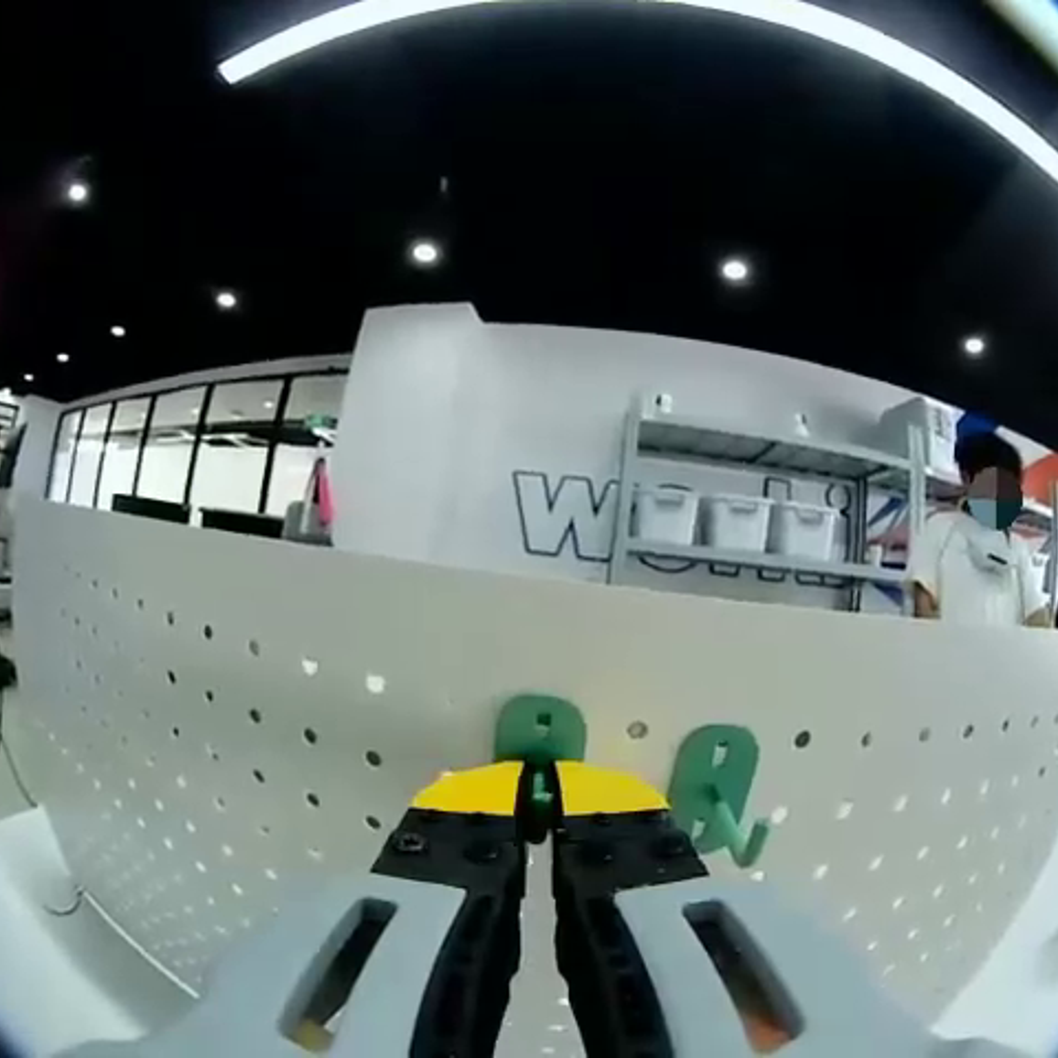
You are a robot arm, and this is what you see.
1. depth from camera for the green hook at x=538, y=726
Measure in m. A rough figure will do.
0.12 metres from the camera.
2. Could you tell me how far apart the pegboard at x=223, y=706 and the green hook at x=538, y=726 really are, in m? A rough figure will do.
It comes to 0.12 metres.
